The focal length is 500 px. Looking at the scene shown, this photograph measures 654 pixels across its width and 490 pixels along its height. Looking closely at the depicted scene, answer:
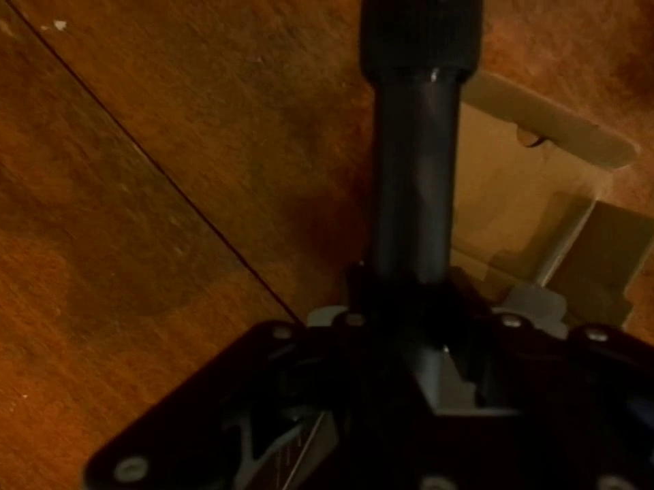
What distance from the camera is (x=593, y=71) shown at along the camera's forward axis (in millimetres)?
227

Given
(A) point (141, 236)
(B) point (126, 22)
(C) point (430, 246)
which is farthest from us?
(A) point (141, 236)

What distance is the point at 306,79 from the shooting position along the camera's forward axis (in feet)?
0.743

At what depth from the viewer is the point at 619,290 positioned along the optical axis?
9.04 inches

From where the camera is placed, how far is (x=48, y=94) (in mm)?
228

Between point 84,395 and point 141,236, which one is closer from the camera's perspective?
point 141,236

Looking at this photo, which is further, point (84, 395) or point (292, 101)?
point (84, 395)

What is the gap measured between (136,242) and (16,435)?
13.5cm

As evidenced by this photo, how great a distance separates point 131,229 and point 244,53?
100 mm

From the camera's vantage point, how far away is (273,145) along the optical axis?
23.4 centimetres

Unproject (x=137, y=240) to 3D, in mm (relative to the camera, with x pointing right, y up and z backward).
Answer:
(-94, 2, -245)

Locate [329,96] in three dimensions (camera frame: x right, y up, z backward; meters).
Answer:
(0.001, 0.068, -0.228)

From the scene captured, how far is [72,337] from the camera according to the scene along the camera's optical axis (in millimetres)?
257

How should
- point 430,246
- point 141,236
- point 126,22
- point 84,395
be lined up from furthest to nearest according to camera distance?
point 84,395
point 141,236
point 126,22
point 430,246

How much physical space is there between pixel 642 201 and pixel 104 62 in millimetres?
258

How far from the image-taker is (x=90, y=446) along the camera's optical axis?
272 millimetres

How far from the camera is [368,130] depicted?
232 millimetres

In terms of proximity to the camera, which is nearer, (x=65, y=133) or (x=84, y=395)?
(x=65, y=133)

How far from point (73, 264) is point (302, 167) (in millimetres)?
126

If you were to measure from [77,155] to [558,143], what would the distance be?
0.225 metres

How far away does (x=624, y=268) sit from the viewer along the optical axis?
0.757 ft

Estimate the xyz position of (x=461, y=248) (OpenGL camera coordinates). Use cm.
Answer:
(6.4, -0.2, -24.2)

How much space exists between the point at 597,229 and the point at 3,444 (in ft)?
1.086
